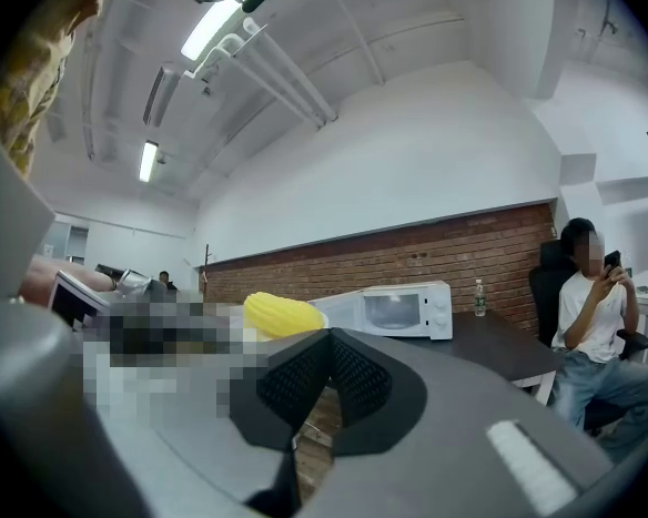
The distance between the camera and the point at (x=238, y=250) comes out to 2.2 m.
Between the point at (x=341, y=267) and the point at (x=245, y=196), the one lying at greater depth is the point at (x=245, y=196).
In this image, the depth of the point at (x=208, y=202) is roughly 3.3 m.
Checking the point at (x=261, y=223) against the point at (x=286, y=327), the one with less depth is the point at (x=286, y=327).
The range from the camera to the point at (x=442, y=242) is 1.0 m.
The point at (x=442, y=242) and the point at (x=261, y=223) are 1.9 m apart.
